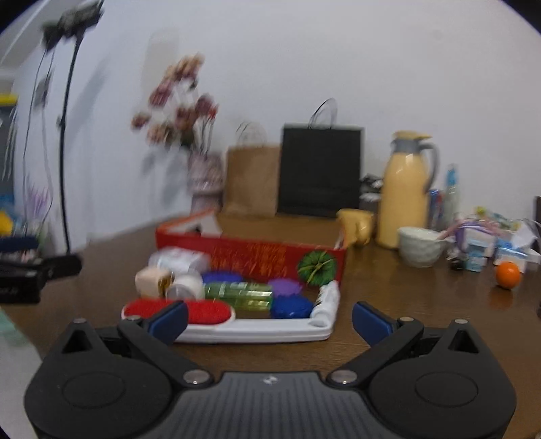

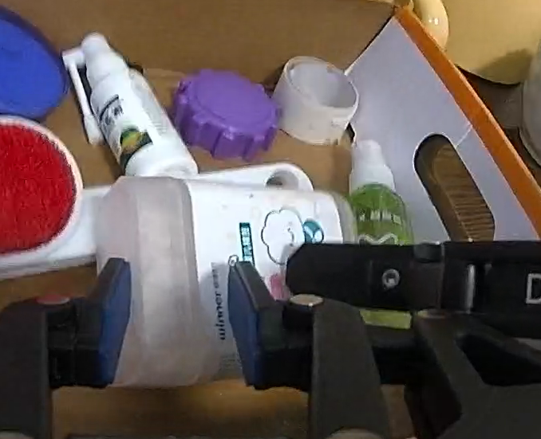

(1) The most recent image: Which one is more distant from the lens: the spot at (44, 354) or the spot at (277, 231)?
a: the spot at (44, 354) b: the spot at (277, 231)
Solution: b: the spot at (277, 231)
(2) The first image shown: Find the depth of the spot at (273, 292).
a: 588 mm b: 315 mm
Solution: b: 315 mm
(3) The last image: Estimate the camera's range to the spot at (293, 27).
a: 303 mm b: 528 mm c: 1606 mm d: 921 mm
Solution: a: 303 mm
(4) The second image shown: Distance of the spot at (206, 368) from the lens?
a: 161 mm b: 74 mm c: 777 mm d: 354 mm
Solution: a: 161 mm
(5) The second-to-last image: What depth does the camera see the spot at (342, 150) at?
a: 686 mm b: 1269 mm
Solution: a: 686 mm
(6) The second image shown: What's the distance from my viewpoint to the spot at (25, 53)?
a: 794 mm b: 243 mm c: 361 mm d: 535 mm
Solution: b: 243 mm
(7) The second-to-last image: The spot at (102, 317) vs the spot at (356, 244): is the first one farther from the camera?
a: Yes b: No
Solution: b: No
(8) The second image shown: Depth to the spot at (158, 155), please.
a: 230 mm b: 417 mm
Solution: a: 230 mm
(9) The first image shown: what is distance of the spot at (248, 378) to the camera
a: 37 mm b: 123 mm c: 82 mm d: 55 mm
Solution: d: 55 mm
